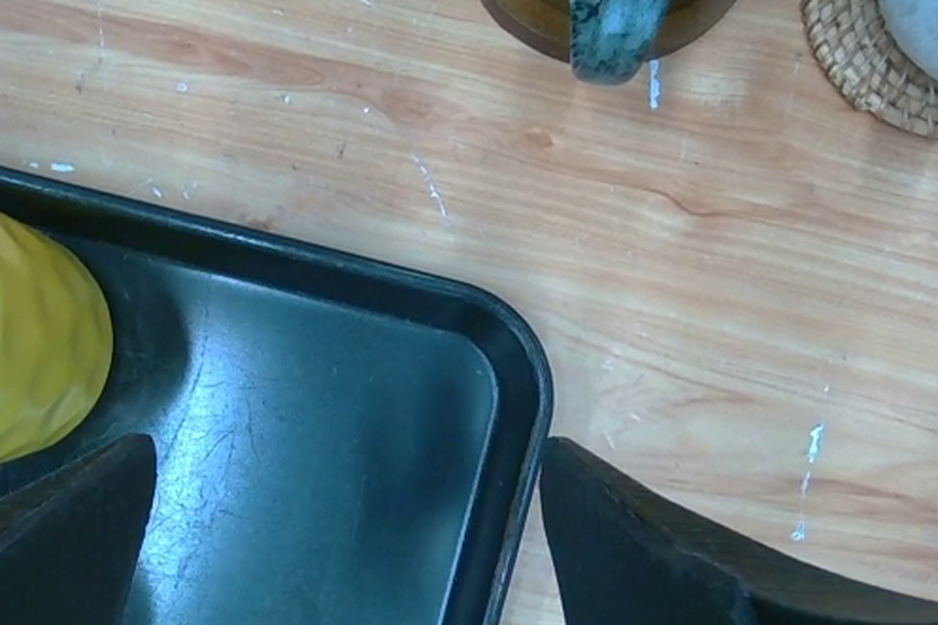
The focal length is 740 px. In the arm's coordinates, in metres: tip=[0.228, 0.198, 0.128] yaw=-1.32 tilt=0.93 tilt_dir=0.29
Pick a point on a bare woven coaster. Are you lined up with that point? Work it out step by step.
Bare woven coaster: at (857, 53)
Where the gripper would land if lowered vertically: (375, 436)
Error right in the picture ≈ 0.168 m
Error up in the picture ≈ 0.133 m
Picture right, in the arm's axes = (cos(yaw), sin(yaw)) = (cos(-1.32), sin(-1.32)) = (0.248, -0.969)
Picture up, in the arm's axes = (-sin(yaw), cos(yaw)) = (0.969, 0.248)
Move = error right · picture right + error up · picture up = 0.168 · (0.248, -0.969) + 0.133 · (0.969, 0.248) = (0.171, -0.130) m
Target = tip + move = (0.228, 0.198) + (0.171, -0.130) = (0.399, 0.068) m
Length of the move = √(0.171² + (-0.130)²) = 0.215 m
Lined up (within 0.02 m)? 0.215 ≥ 0.02, so no
